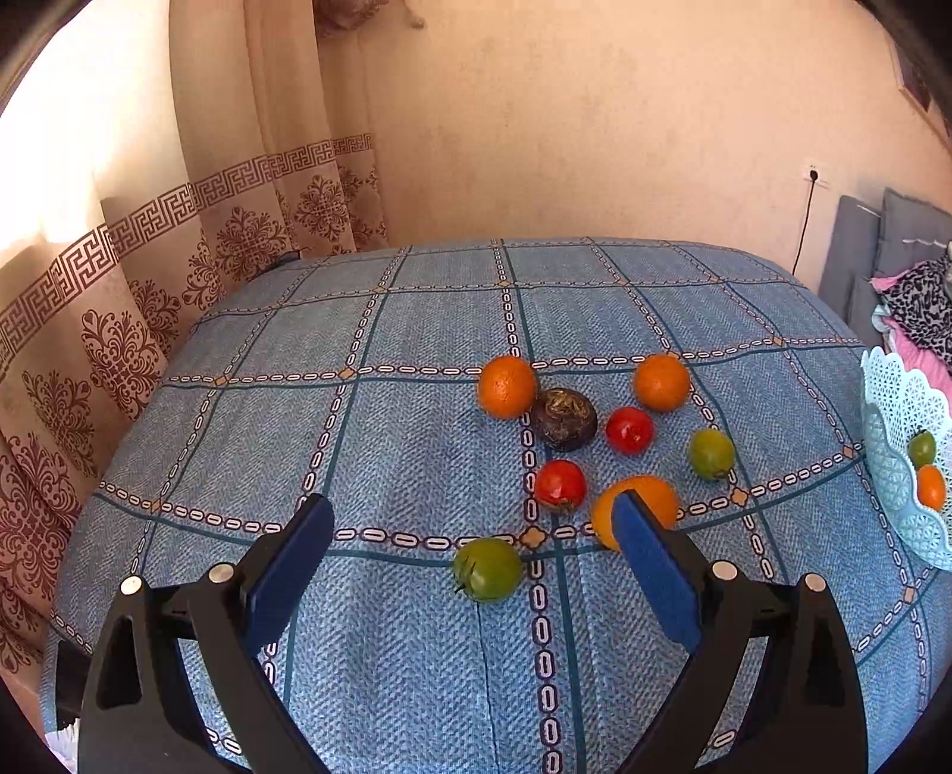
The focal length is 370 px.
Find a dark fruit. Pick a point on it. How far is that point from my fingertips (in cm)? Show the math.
Where the fingertips would meet: pixel (471, 488), depth ~ 13.1 cm
Dark fruit: pixel (563, 417), depth ~ 20.1 cm
Forward = object depth - fingertip depth = 20.1 - 13.1 = 7.0 cm
Right of the fingertips ~ 5.1 cm
Down from the fingertips ~ -2.1 cm
Total distance = sqrt(forward**2 + right**2 + down**2) = sqrt(7.0**2 + 5.1**2 + (-2.1)**2) = 8.9 cm
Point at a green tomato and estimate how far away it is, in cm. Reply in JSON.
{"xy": [487, 569], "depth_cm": 13.7}
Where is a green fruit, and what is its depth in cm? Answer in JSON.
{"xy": [711, 453], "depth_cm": 16.9}
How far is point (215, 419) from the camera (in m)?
0.238
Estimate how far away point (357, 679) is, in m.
0.117
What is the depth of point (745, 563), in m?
0.137
